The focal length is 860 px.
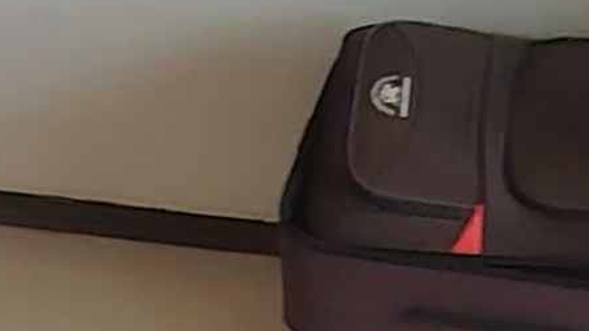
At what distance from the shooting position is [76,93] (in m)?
1.59

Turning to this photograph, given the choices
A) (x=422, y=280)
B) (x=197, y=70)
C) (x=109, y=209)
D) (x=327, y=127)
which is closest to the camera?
(x=422, y=280)

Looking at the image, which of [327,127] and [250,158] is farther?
[250,158]

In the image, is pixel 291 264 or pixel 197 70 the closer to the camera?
pixel 291 264

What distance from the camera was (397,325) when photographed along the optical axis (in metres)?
1.02

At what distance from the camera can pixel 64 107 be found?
161.0 centimetres

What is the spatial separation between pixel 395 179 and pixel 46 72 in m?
0.79

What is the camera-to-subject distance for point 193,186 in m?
1.61

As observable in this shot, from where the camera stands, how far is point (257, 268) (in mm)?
1623

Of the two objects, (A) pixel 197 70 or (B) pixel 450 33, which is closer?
(B) pixel 450 33

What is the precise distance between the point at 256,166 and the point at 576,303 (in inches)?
29.07

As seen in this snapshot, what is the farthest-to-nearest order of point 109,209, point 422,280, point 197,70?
point 109,209 → point 197,70 → point 422,280

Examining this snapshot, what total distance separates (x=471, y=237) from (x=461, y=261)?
0.04 meters

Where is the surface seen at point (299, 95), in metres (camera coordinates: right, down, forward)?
(0.010, -0.112, 1.425)

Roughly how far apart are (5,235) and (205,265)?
1.284 ft

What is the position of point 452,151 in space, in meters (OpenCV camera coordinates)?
(0.191, -0.017, 1.035)

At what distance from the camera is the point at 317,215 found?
100.4 cm

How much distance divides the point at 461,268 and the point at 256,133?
0.64 meters

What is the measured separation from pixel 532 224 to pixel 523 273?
74 millimetres

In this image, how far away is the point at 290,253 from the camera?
3.264 feet

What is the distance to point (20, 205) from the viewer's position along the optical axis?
67.63 inches

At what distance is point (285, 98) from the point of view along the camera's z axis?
1.45 m

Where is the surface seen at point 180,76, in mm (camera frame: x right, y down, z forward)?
(-187, -148, 1494)
